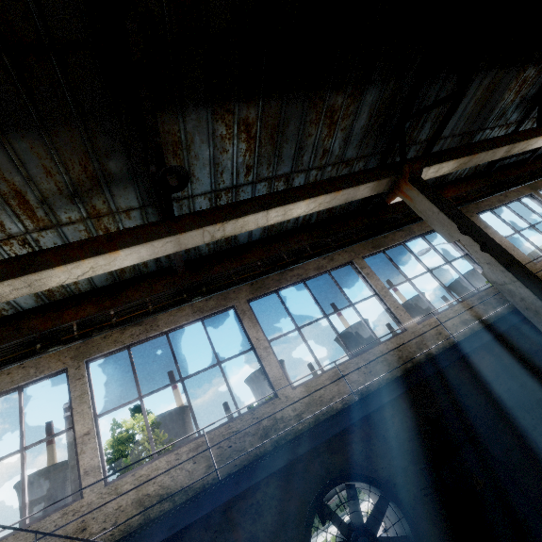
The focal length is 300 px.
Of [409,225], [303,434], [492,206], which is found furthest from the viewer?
[492,206]

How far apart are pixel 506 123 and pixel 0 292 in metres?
16.0

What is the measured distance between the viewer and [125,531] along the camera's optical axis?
5409 mm

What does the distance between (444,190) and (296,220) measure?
6.99 meters

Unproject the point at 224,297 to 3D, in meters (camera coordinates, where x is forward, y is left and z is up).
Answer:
(8.34, 1.29, -0.72)

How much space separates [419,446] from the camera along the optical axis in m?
6.82

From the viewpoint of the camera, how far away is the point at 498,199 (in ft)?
41.2

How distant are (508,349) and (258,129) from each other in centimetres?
883

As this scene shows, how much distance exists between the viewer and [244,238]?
9394mm

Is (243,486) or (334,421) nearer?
(243,486)

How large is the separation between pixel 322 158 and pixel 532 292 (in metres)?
5.54

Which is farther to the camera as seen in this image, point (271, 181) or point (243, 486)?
point (271, 181)

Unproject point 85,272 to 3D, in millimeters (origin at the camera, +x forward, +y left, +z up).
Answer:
(5159, 3220, -25)

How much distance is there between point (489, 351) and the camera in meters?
8.40

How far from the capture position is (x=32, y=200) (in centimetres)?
553

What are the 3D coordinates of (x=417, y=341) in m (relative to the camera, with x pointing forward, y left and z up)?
(8.29, -3.93, -1.89)

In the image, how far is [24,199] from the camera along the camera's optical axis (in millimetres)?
5451

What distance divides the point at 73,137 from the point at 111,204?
156 cm

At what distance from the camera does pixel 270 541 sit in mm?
5590

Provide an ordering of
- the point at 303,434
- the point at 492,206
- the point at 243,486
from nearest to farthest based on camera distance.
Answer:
the point at 243,486 → the point at 303,434 → the point at 492,206

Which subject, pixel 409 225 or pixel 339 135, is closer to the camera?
pixel 339 135

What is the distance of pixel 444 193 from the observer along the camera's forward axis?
40.6 feet

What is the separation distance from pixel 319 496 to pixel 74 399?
17.7 ft
